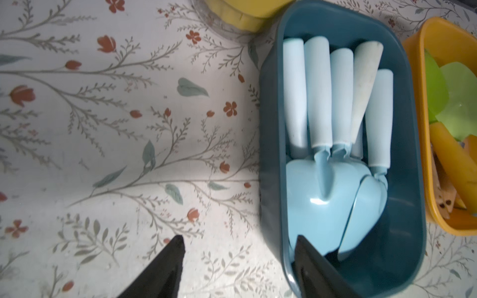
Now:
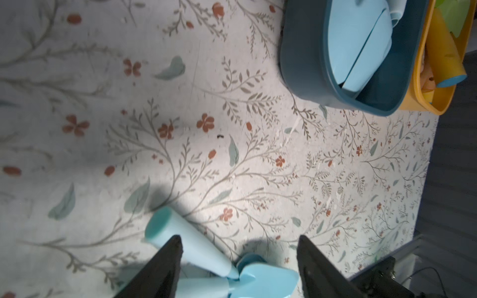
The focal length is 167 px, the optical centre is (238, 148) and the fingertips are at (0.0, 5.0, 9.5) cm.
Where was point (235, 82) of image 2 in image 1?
[218, 270]
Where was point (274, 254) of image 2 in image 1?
out of view
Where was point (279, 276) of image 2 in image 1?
out of view
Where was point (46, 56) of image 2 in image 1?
out of view
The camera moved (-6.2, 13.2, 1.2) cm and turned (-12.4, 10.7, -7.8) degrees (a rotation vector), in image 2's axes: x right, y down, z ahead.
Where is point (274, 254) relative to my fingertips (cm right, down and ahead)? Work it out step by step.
In image 1: out of view, so can't triangulate
Depth by eye ≈ 23.1 cm
Right of the camera ≈ 5.0 cm
Down from the camera ≈ 13.7 cm
From the fingertips = (right, down, depth) - fingertips = (5.0, 13.7, 23.1) - (0.0, 5.0, 9.5) = (5.0, 8.7, 13.6) cm
Between the fingers? no
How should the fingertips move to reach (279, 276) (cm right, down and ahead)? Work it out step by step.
In image 1: out of view, so can't triangulate
Depth by eye ≈ 20.1 cm
Right of the camera ≈ 5.0 cm
Down from the camera ≈ 14.4 cm
From the fingertips = (right, down, depth) - fingertips = (5.0, 14.4, 20.1) - (0.0, 5.0, 9.5) = (5.0, 9.4, 10.6) cm
Between the fingers? no
